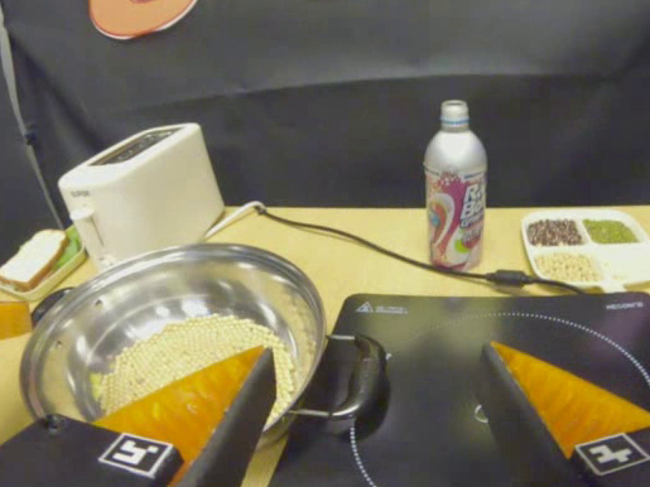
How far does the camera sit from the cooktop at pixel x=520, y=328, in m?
0.278 m
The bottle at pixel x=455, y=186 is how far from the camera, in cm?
38.2 cm
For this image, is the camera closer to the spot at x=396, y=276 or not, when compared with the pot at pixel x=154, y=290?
nope
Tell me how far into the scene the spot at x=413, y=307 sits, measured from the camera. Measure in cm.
32.8 cm
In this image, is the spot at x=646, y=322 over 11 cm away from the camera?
yep
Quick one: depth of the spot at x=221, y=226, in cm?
61.7 cm
